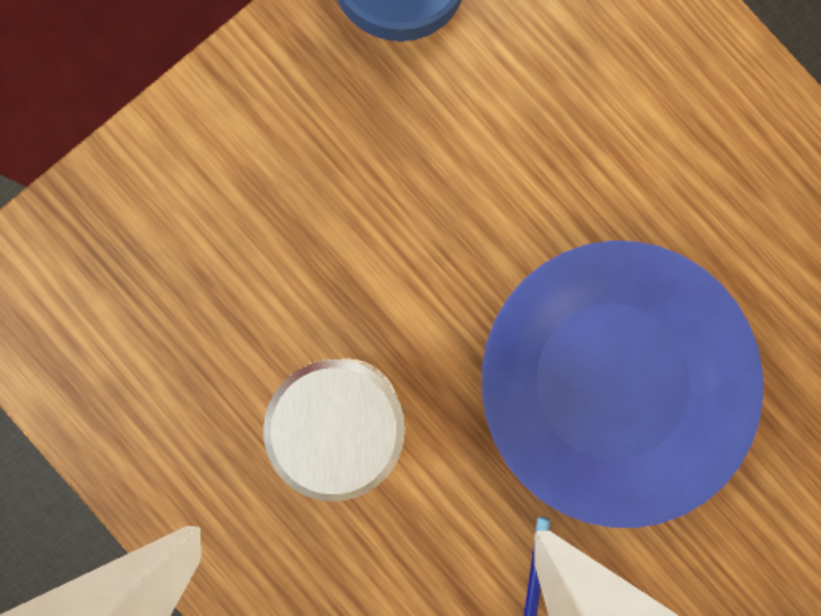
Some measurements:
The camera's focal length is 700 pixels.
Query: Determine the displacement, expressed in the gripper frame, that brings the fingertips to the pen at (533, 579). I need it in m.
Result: right: 0.080 m; down: 0.157 m; forward: 0.292 m
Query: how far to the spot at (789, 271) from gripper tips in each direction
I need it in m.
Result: right: 0.254 m; up: 0.032 m; forward: 0.344 m
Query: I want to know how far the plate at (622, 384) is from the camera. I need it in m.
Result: 0.451 m
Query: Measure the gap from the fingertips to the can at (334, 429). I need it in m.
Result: 0.196 m
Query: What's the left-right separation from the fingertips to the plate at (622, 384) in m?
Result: right: 0.139 m
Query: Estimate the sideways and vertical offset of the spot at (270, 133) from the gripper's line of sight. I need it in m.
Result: left: 0.089 m; up: 0.122 m
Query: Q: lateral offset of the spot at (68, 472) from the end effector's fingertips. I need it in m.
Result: left: 0.210 m
